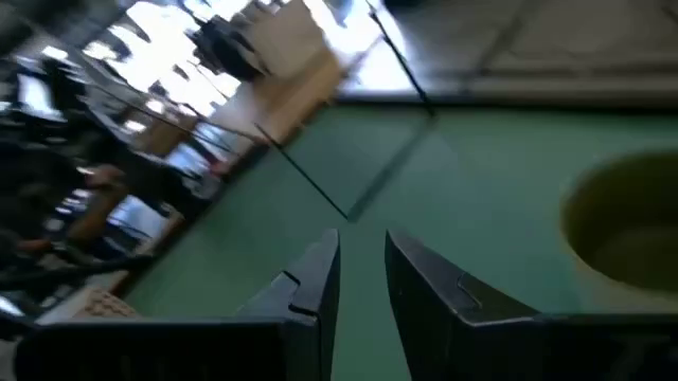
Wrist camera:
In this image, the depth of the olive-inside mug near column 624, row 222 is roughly 24.3 centimetres.
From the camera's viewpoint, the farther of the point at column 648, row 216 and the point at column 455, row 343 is the point at column 648, row 216.
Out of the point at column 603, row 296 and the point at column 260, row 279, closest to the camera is the point at column 603, row 296.
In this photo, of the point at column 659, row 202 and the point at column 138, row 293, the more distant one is the point at column 138, row 293.
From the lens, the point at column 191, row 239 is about 71.7 centimetres away.
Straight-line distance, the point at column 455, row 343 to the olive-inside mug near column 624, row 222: 25.9 centimetres.
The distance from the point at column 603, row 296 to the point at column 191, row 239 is 70.2 centimetres.
